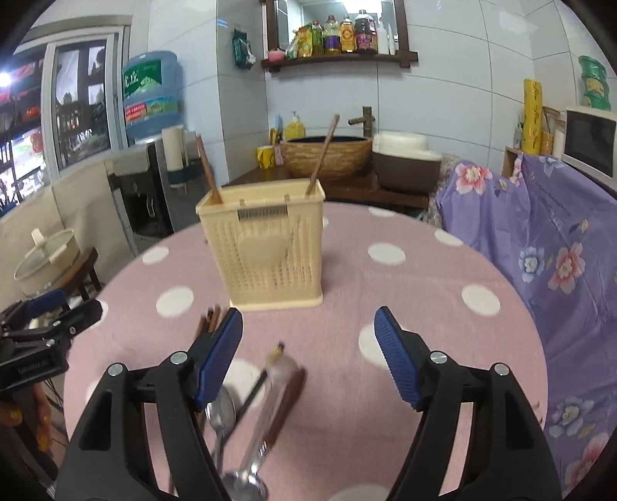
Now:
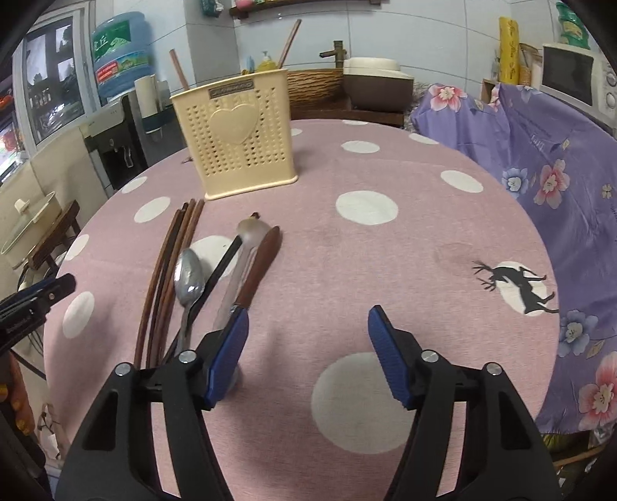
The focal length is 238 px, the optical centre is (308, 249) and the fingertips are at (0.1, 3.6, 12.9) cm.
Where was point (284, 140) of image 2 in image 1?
[313, 265]
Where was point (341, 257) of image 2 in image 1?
[359, 404]
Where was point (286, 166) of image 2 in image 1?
[313, 288]
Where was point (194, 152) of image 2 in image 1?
[220, 266]
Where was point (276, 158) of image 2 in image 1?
[304, 280]
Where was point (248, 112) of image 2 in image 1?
[278, 243]
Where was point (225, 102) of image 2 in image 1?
[254, 226]
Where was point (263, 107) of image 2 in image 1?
[294, 232]
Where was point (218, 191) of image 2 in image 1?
[243, 303]
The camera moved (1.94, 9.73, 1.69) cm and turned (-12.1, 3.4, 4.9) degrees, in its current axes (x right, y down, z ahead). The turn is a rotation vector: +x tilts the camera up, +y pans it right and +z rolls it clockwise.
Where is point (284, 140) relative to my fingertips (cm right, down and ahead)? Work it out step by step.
In image 1: (313, 265)
Lens distortion: too large to triangulate
Estimated depth ≈ 27.3 cm
Right of the camera ≈ -3.0 cm
Down from the camera ≈ -13.6 cm
Offset = (right, down, depth) - fingertips = (-3.0, -13.6, 27.3) - (0.1, 3.6, 12.9) = (-3.1, -17.2, 14.4) cm
Between the fingers? no
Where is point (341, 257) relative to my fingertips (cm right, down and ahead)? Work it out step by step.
In image 1: (359, 404)
Lens distortion: too large to triangulate
Estimated depth ≈ 20.9 cm
Right of the camera = (x - centre x) * depth / focal length = (341 - 308) * 20.9 / 238 = 2.9 cm
Down from the camera = (y - centre y) * depth / focal length = (257 - 249) * 20.9 / 238 = 0.7 cm
Offset = (right, down, depth) - fingertips = (2.9, 0.7, 20.9) - (0.1, 3.6, 12.9) = (2.8, -2.9, 8.0) cm
Between the fingers? no
